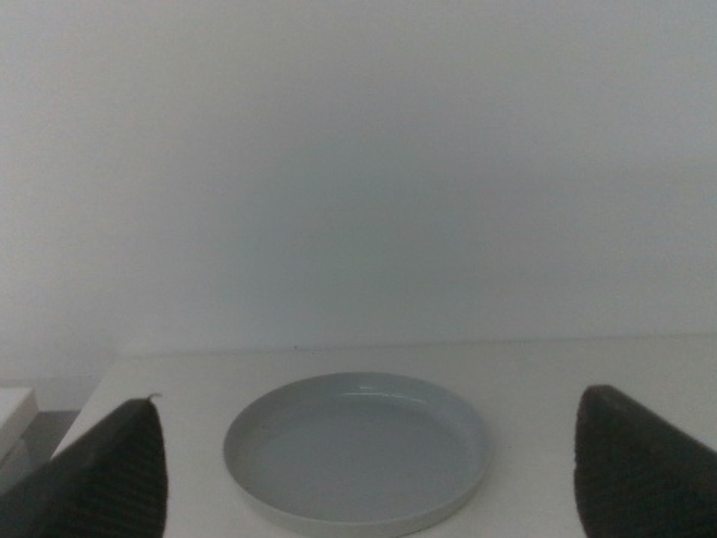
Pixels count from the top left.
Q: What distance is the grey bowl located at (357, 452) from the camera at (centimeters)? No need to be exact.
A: 48 cm
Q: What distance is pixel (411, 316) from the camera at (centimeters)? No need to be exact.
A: 65 cm
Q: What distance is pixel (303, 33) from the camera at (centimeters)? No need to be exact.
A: 56 cm
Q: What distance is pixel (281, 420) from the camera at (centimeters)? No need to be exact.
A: 52 cm
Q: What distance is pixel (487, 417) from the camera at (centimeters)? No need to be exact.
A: 52 cm
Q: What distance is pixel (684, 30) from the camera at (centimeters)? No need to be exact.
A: 57 cm
